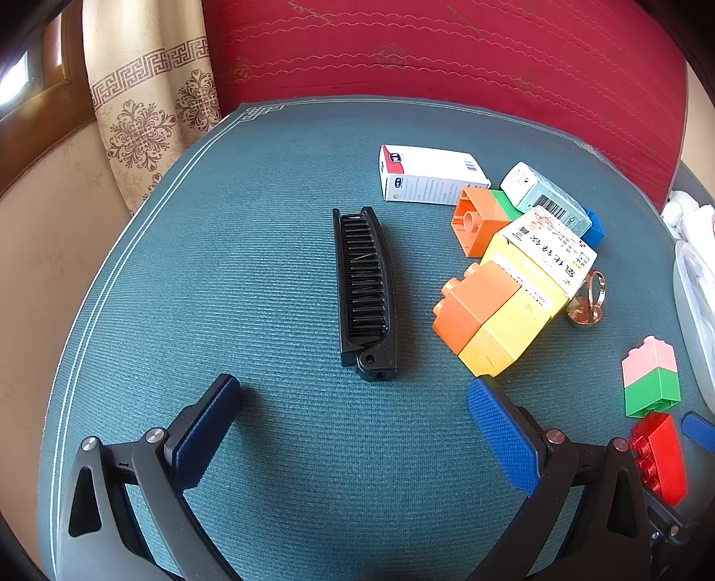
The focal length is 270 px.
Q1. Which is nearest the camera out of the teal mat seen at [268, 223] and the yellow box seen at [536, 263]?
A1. The yellow box.

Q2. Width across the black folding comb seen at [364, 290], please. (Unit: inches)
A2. 1.0 inches.

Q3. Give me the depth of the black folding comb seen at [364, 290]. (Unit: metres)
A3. 0.120 metres.

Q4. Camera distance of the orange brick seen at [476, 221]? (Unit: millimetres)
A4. 139 millimetres.

